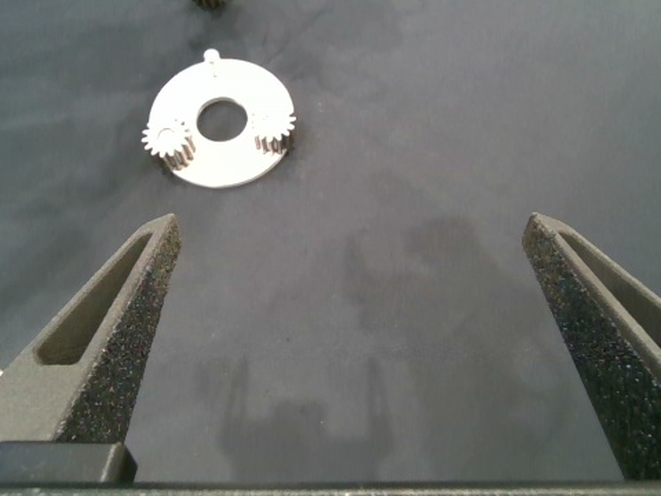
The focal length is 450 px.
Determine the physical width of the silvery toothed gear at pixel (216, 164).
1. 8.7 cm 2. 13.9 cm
2
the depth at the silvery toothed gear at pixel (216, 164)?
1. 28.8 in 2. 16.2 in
2
